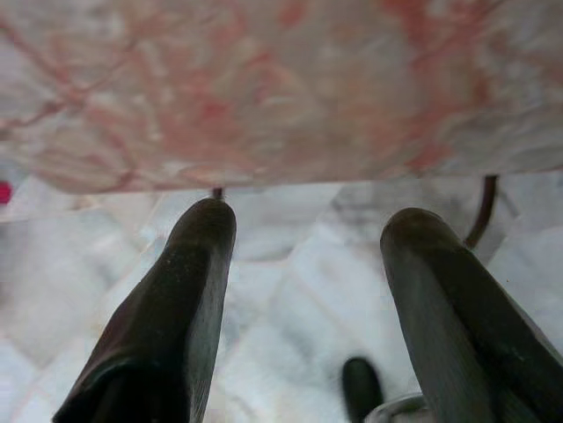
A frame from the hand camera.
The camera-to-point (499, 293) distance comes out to 6.5 cm.
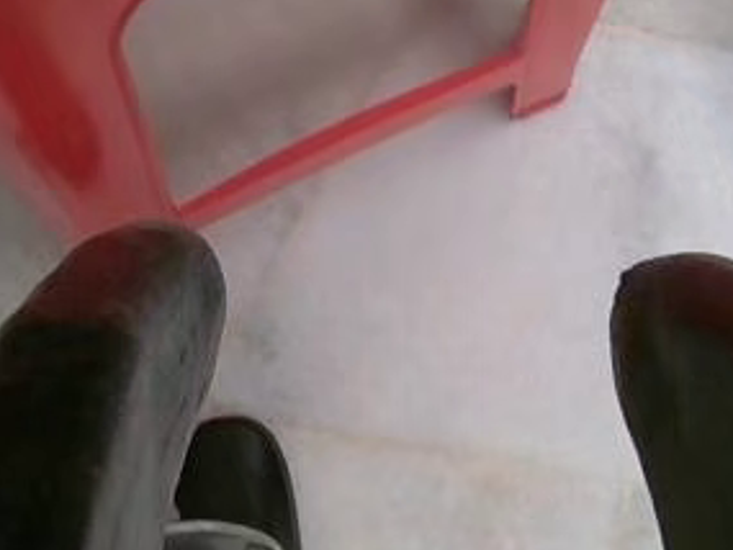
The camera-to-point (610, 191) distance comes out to 64.5 cm.
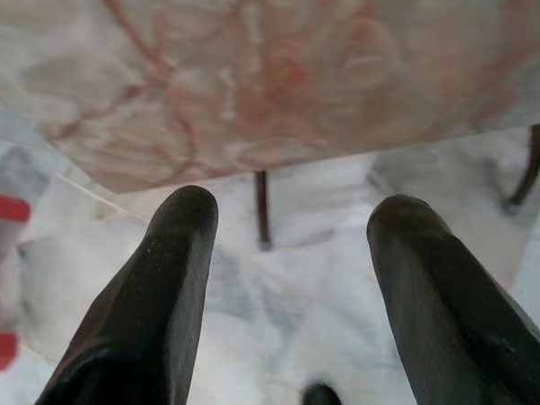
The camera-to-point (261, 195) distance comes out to 59.5 cm.
